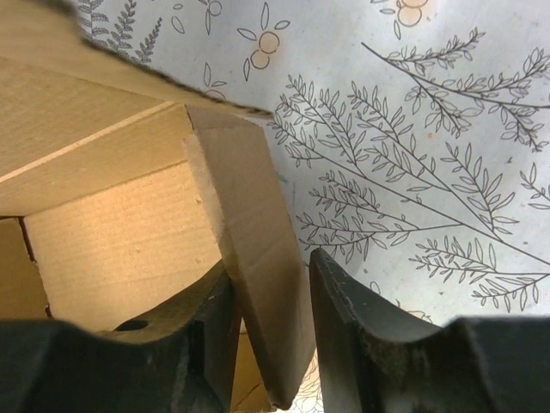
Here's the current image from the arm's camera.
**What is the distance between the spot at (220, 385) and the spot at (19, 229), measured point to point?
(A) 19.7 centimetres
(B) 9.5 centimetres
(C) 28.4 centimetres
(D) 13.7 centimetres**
A

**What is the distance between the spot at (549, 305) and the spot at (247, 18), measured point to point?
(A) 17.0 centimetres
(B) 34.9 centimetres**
A

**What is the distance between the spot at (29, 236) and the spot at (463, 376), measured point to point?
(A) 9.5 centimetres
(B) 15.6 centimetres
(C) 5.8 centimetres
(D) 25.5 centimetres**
D

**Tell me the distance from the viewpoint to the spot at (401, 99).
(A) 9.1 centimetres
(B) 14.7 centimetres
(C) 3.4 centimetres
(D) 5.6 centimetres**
B

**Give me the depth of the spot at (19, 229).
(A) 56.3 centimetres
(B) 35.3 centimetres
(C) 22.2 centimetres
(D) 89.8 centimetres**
C

